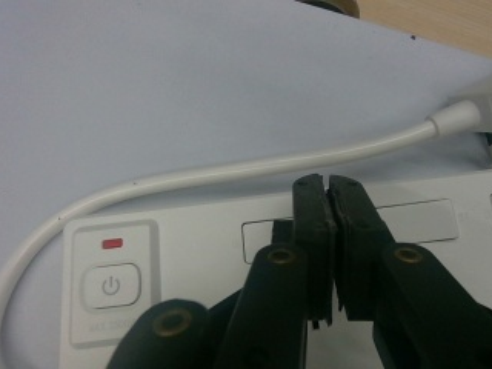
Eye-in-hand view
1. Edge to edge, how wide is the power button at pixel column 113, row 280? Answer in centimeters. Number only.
1.8
